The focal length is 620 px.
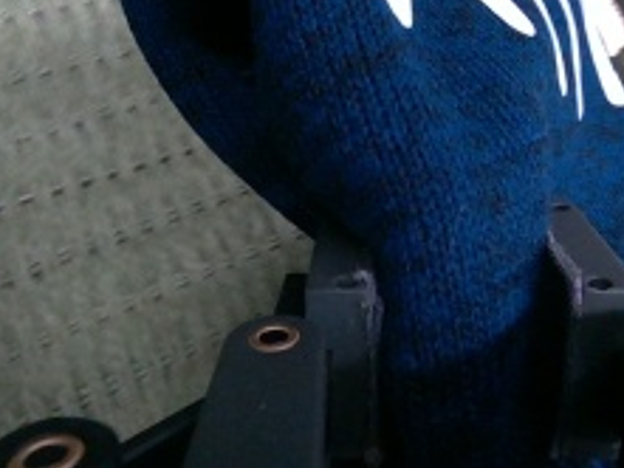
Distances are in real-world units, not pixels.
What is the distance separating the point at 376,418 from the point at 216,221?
0.618ft

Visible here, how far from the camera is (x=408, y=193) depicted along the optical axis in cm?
8.1

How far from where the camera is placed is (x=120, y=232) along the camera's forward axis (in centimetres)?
25.6

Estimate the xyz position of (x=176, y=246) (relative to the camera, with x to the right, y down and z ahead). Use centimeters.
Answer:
(-5.4, 0.5, 25.8)

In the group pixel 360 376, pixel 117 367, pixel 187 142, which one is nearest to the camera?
pixel 360 376

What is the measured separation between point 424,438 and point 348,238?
30mm

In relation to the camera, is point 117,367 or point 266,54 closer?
point 266,54

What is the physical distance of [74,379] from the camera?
242 mm

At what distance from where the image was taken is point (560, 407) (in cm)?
7.8

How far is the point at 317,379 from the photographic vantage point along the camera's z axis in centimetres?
6.6

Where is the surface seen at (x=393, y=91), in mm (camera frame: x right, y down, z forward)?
(11, -19, 82)

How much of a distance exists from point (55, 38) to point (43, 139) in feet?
0.147

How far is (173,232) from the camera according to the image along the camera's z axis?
25.9 centimetres

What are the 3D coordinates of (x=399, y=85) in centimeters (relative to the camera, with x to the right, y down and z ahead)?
(1.2, -2.0, 8.2)

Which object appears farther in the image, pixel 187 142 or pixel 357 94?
pixel 187 142

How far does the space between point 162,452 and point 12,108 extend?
0.742 ft

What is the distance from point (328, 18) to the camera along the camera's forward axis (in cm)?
8.2

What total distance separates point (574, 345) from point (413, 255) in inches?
0.92

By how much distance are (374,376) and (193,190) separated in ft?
0.639

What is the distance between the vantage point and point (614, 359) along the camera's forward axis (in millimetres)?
74

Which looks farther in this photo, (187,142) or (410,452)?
(187,142)

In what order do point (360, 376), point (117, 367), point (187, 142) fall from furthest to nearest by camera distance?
point (187, 142) → point (117, 367) → point (360, 376)

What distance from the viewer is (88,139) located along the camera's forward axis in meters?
0.261
